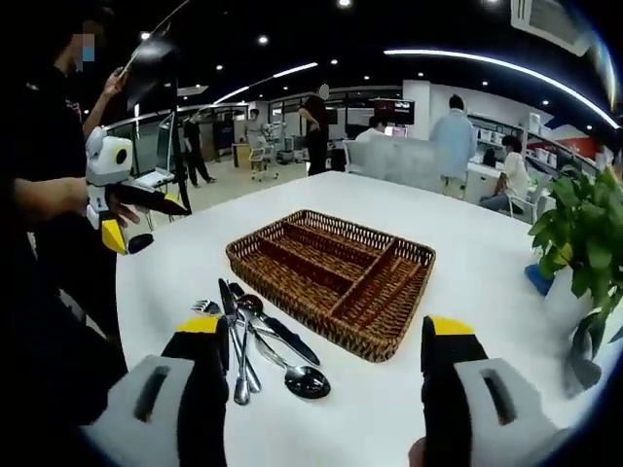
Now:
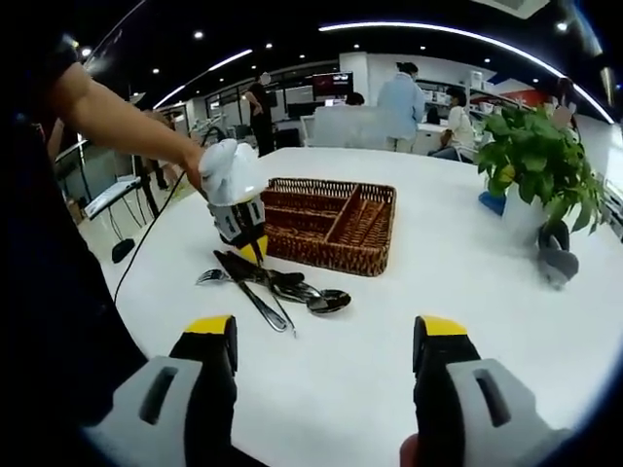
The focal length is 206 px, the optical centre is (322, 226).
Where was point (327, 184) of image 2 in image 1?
[361, 230]
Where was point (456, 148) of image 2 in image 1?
[509, 196]
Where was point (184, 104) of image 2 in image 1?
[247, 105]
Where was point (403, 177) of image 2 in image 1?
[449, 231]
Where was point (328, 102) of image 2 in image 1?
[388, 129]
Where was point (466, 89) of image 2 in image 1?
[524, 132]
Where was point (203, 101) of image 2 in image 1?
[266, 106]
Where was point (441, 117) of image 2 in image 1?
[497, 159]
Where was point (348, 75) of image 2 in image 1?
[410, 104]
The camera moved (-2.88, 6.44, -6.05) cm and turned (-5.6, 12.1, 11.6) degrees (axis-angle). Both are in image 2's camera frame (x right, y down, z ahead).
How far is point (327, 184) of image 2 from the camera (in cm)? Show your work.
Same point in image 1: (361, 230)
Lens distortion: small
Without the rotation = (361, 230) rotated by (5.6, -12.1, -11.6) degrees = (315, 207)
Shift in y = 207 − 184 = 23 px
Pixels from centre = 207 − 226 = -19 px
Depth = (focal length × move down − pixels from centre × move ahead) / shift = (206 × 6.44 − (-19) × (-6.05)) / 23 = (1326.64 − 114.95) / 23 = 1211.69 / 23 = 52.7 cm
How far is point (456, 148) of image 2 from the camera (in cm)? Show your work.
Same point in image 1: (509, 196)
Lens distortion: too large to triangulate
Estimated depth ≈ 168.9 cm
